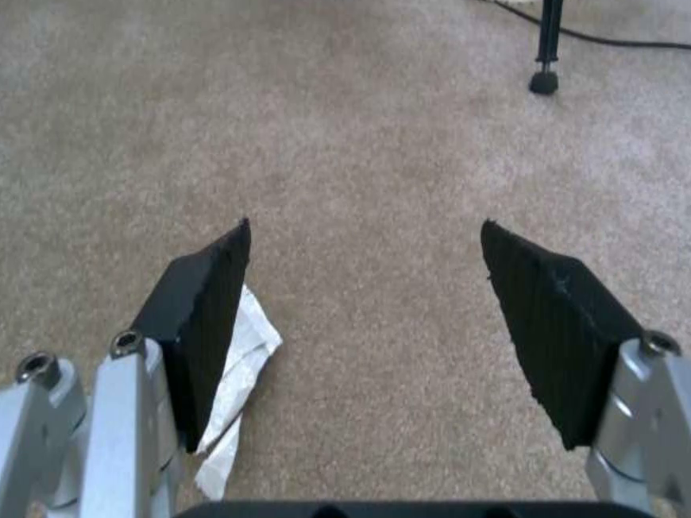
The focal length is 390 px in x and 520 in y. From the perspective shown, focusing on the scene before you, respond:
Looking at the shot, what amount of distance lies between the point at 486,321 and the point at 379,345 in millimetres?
89

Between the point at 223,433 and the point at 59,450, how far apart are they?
16.9cm

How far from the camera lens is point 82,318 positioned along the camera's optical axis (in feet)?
0.91

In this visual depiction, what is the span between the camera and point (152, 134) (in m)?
0.40

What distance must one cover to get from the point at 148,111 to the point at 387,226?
0.29 metres

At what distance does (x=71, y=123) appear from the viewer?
39.7cm

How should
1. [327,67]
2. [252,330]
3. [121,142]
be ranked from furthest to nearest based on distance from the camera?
[327,67], [121,142], [252,330]

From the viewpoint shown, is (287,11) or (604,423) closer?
(604,423)

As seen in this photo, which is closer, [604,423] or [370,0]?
[604,423]

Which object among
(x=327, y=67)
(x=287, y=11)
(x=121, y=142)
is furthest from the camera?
(x=287, y=11)

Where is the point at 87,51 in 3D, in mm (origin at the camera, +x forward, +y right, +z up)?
(478, -333, 202)

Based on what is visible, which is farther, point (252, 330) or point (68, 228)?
point (68, 228)

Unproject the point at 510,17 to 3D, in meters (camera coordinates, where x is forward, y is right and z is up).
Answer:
(0.612, 0.264, 0.291)

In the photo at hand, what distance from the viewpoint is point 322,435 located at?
24.9cm

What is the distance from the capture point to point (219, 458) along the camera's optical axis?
21.7 centimetres

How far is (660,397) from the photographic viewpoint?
0.254 ft

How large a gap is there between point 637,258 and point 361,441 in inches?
11.55

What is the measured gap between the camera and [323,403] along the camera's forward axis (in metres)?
0.26

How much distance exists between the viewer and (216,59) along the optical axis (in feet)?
1.61

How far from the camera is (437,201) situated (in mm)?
377

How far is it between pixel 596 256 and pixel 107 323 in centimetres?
41.3

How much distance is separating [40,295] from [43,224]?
63mm

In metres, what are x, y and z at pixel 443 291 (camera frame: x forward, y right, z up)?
(0.318, 0.080, -0.020)
